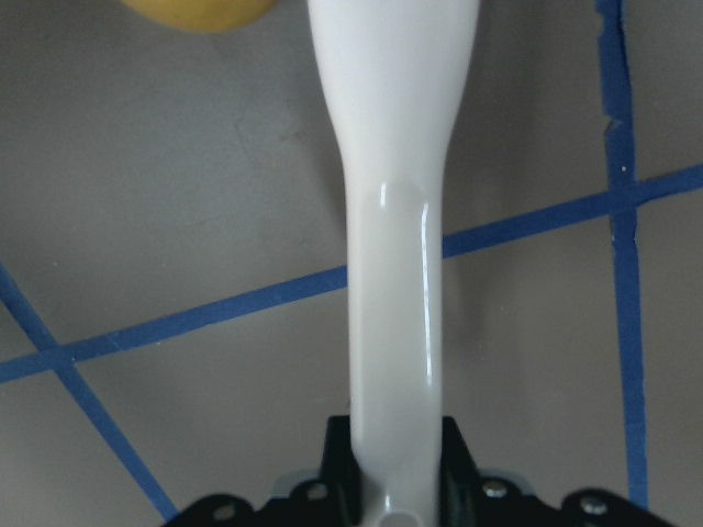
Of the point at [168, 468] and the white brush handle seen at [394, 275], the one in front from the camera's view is the white brush handle seen at [394, 275].
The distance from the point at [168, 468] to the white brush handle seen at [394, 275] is 18.9 centimetres.
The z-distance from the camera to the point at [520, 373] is 22.7 centimetres.
